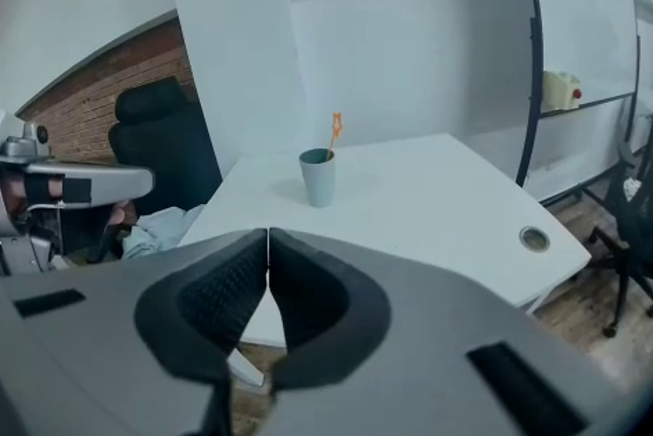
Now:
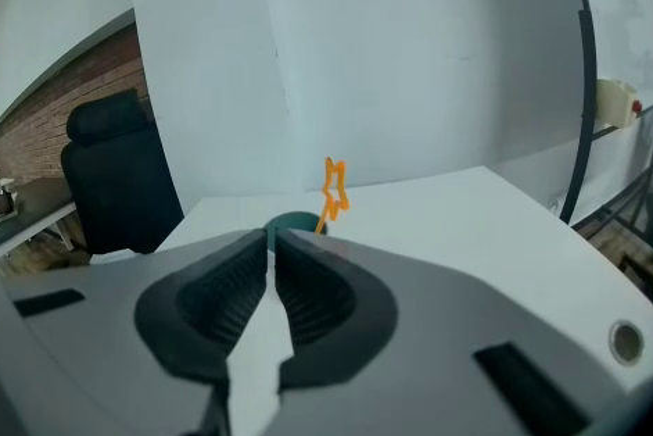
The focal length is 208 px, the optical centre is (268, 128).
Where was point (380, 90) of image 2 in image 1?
[371, 76]
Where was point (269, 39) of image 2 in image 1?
[291, 41]
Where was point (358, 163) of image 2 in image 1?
[355, 131]
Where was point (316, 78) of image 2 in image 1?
[323, 67]
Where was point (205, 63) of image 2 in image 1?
[243, 57]
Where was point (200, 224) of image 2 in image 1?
[244, 174]
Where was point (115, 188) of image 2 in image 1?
[162, 158]
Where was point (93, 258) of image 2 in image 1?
[138, 222]
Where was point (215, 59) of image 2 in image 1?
[250, 55]
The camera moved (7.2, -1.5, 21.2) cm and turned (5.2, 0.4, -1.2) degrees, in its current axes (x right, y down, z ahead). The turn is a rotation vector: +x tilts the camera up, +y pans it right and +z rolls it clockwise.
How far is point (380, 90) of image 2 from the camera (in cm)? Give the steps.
Match in image 1: (371, 76)
Lens distortion: too large to triangulate
Estimated depth ~ 59.7 cm
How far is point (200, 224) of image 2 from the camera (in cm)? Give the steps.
Match in image 1: (244, 174)
Lens distortion: too large to triangulate
Estimated depth ~ 46.1 cm
